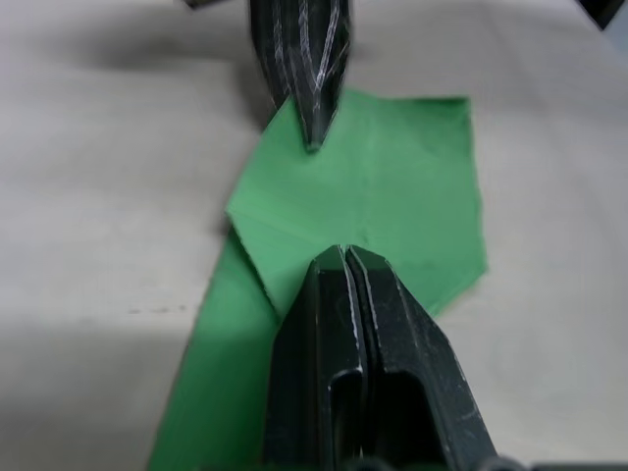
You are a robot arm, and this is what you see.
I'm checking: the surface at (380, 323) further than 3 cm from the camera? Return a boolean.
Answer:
True
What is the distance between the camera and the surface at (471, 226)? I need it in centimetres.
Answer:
11.0 cm.
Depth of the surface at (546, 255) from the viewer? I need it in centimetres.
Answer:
10.6 cm.
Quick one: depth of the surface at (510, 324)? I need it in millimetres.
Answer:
95 mm.
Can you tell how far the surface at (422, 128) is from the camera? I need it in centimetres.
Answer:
13.1 cm.
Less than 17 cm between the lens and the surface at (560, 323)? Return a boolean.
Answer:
True
